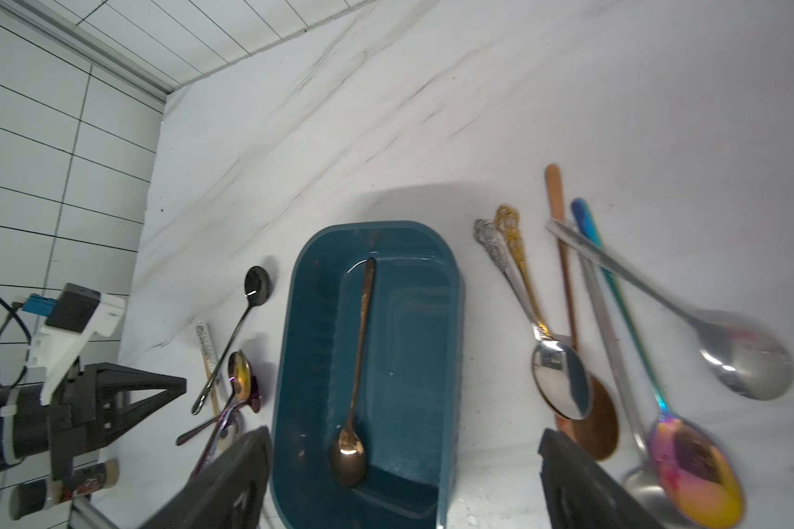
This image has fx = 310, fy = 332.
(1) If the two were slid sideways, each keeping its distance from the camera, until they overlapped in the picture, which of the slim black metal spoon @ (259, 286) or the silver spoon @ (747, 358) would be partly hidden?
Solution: The slim black metal spoon
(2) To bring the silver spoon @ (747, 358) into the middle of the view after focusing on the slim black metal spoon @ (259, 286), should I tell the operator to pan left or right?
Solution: Right
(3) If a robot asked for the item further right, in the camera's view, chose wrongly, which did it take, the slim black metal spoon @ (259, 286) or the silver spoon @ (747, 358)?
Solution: The slim black metal spoon
